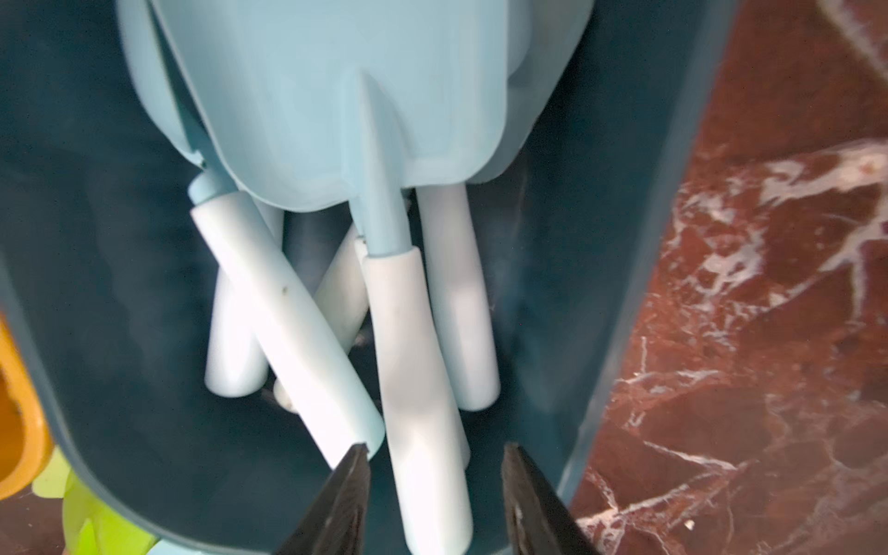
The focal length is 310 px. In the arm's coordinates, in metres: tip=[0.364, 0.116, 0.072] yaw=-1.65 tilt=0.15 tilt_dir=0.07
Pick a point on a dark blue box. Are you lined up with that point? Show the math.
Dark blue box: pixel (624, 240)
Spot straight below the gripper: (437, 441)
Gap right in the image ≈ 0.045 m
Gap up in the image ≈ 0.062 m
Image right, in the arm's axes = (cos(yaw), sin(yaw)) = (cos(-1.65), sin(-1.65)) = (-0.079, -0.997)
Image up, in the arm's axes = (-sin(yaw), cos(yaw)) = (0.997, -0.079)
Move = gap right * image right + gap up * image up = 0.045 * (-0.079, -0.997) + 0.062 * (0.997, -0.079) = (0.058, -0.050) m
Goal = tip + move = (0.364, 0.116) + (0.058, -0.050) = (0.422, 0.066) m
Length of the move = sqrt(0.058^2 + (-0.050)^2) = 0.077 m
Lined up (within 0.02 m)? 0.077 >= 0.02, so no
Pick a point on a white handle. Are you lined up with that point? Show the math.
White handle: pixel (412, 360)
Spot straight below the gripper: (437, 441)
Gap right in the image ≈ -0.009 m
Gap up in the image ≈ 0.024 m
Image right, in the arm's axes = (cos(yaw), sin(yaw)) = (cos(-1.65), sin(-1.65)) = (-0.079, -0.997)
Image up, in the arm's axes = (-sin(yaw), cos(yaw)) = (0.997, -0.079)
Move = gap right * image right + gap up * image up = -0.009 * (-0.079, -0.997) + 0.024 * (0.997, -0.079) = (0.025, 0.007) m
Goal = tip + move = (0.364, 0.116) + (0.025, 0.007) = (0.389, 0.123) m
Length of the move = sqrt(0.025^2 + 0.007^2) = 0.026 m
Lined up (within 0.02 m)? 0.026 >= 0.02, so no
